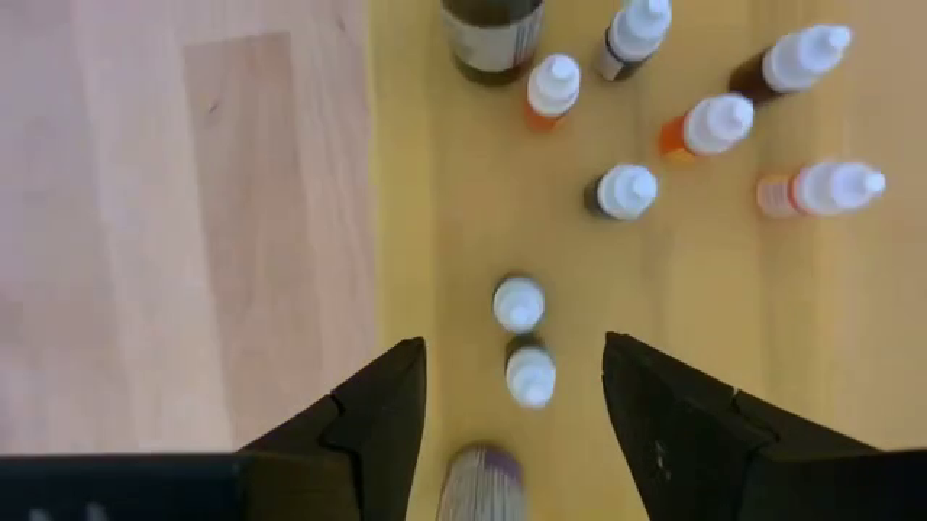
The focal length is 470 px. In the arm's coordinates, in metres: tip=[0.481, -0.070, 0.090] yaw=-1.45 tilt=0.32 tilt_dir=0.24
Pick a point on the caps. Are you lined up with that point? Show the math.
Caps: pixel (517, 306)
Going straight down, the gripper lands at: (504, 317)
Offset right in the picture ≈ 0.005 m
Offset up in the picture ≈ 0.004 m
Picture right, in the arm's axes = (cos(yaw), sin(yaw)) = (cos(-1.45), sin(-1.45)) = (0.121, -0.993)
Picture up, in the arm's axes = (-sin(yaw), cos(yaw)) = (0.993, 0.121)
Move = offset right × picture right + offset up × picture up = 0.005 × (0.121, -0.993) + 0.004 × (0.993, 0.121) = (0.005, -0.004) m
New position = tip + move = (0.481, -0.070) + (0.005, -0.004) = (0.486, -0.074) m
Length of the move = √(0.005² + (-0.004)²) = 0.006 m
Lined up (within 0.02 m)? 0.006 < 0.02, so yes
